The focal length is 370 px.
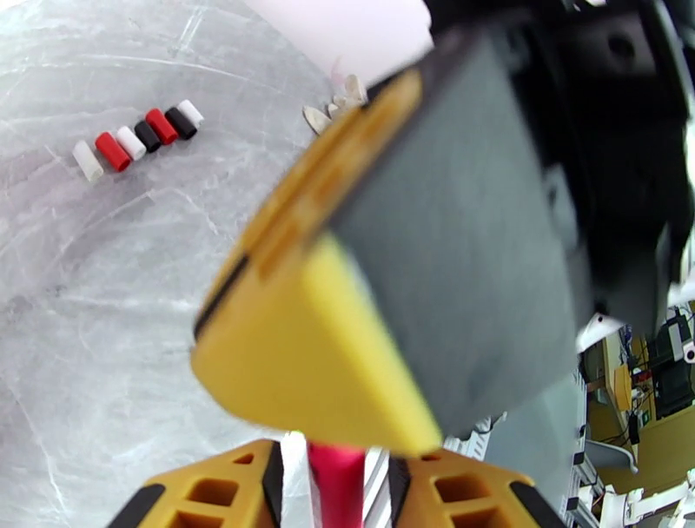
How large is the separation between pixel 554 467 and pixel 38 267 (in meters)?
0.779

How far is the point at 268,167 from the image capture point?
36.3 cm

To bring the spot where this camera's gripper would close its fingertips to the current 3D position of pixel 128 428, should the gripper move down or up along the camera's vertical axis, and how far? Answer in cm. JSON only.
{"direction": "down", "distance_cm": 5.2}

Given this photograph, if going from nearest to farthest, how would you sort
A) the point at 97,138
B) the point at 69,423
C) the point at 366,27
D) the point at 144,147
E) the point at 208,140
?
the point at 69,423 → the point at 97,138 → the point at 144,147 → the point at 208,140 → the point at 366,27

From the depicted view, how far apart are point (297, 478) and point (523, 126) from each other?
0.913 feet

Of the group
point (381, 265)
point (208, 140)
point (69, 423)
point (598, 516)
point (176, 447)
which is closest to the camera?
point (381, 265)

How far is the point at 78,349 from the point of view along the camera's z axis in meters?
0.188

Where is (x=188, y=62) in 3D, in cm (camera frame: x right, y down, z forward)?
(-18.0, -25.1, 34.7)

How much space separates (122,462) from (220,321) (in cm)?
20.7

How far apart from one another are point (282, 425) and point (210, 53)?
1.547 ft

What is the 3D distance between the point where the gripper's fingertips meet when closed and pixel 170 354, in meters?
0.186

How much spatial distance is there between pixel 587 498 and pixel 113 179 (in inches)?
40.77

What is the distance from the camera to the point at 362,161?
0.134 ft

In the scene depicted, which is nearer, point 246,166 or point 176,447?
point 176,447

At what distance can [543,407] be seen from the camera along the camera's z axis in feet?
1.791

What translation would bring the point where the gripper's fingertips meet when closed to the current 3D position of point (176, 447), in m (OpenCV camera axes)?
(-0.112, 0.067, 0.115)

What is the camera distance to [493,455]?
402mm

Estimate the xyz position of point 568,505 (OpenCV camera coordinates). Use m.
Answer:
(0.465, 0.470, 0.500)

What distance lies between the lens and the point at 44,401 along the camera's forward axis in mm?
158

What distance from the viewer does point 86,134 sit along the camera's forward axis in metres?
0.240

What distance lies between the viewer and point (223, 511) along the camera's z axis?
5.7 cm

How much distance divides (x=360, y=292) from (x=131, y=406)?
22.8 centimetres

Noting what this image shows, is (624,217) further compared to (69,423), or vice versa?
(69,423)

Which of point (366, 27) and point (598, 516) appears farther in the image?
point (598, 516)

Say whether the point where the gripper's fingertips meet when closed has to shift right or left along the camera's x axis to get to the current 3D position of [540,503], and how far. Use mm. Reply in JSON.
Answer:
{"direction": "right", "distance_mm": 37}

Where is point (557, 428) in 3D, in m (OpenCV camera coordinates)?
(0.422, 0.299, 0.562)

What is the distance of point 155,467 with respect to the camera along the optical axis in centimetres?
19.0
